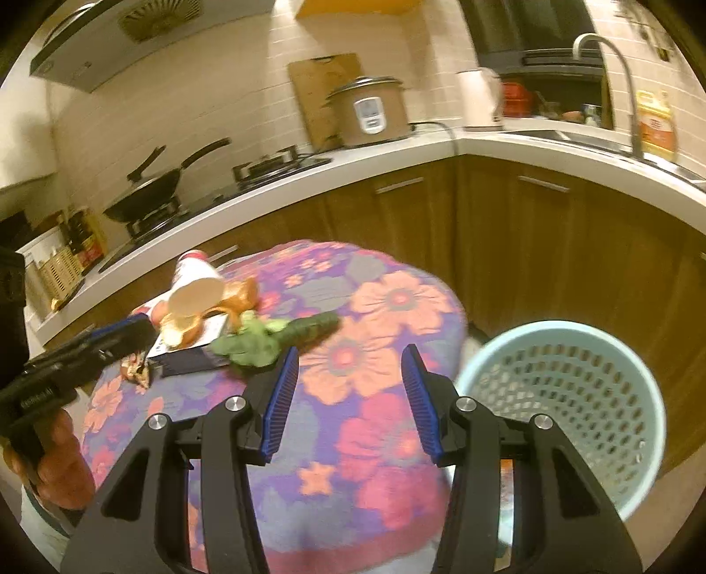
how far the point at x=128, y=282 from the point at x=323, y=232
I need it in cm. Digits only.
50.6

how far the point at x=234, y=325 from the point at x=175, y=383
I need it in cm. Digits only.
11.8

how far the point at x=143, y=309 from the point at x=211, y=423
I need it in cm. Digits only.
39.0

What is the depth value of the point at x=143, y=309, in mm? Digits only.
333

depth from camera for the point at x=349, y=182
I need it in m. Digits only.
0.606

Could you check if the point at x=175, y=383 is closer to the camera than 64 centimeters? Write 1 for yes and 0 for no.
1

